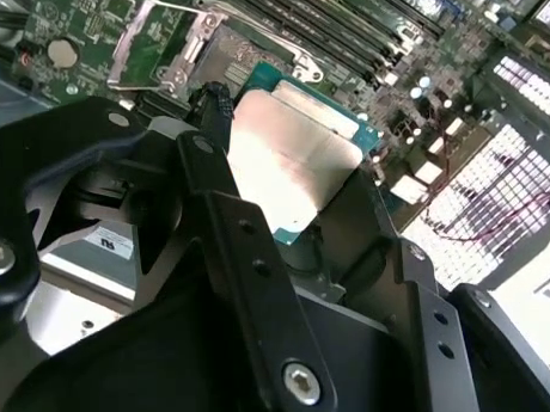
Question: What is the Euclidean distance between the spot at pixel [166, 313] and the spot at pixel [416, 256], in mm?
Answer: Roughly 73 mm

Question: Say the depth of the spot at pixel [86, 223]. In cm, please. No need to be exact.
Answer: Roughly 10 cm

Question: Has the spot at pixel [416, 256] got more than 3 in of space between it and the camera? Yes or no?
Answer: Yes

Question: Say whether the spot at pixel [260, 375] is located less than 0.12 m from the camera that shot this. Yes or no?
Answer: Yes

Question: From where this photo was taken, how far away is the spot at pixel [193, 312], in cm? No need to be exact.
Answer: Roughly 8 cm

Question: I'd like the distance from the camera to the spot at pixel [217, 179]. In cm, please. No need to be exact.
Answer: Roughly 10 cm

